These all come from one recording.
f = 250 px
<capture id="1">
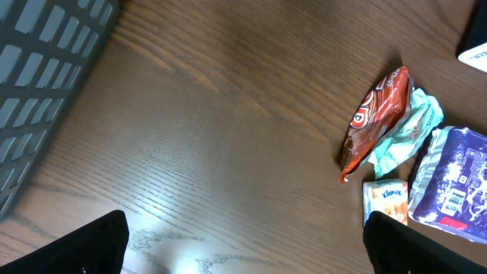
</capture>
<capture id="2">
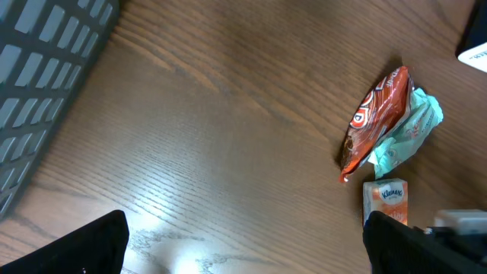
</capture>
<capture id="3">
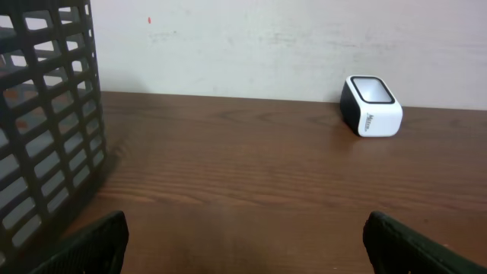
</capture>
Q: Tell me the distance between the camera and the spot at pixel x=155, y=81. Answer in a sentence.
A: As far as I can tell, the spot at pixel x=155, y=81 is 23.0 in from the camera.
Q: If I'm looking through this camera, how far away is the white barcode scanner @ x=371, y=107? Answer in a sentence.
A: The camera sees the white barcode scanner @ x=371, y=107 at a depth of 18.0 in.
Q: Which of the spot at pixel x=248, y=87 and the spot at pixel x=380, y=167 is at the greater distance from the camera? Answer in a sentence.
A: Between the spot at pixel x=248, y=87 and the spot at pixel x=380, y=167, the more distant from the lens is the spot at pixel x=248, y=87.
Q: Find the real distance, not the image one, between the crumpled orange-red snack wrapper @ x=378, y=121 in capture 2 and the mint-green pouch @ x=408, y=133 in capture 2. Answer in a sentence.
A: In the real scene, the crumpled orange-red snack wrapper @ x=378, y=121 in capture 2 and the mint-green pouch @ x=408, y=133 in capture 2 are separated by 1.5 in, point to point.
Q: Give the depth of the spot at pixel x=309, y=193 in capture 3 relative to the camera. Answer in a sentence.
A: The camera is separated from the spot at pixel x=309, y=193 in capture 3 by 13.5 in.
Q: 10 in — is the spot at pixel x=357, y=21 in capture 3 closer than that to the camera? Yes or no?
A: No
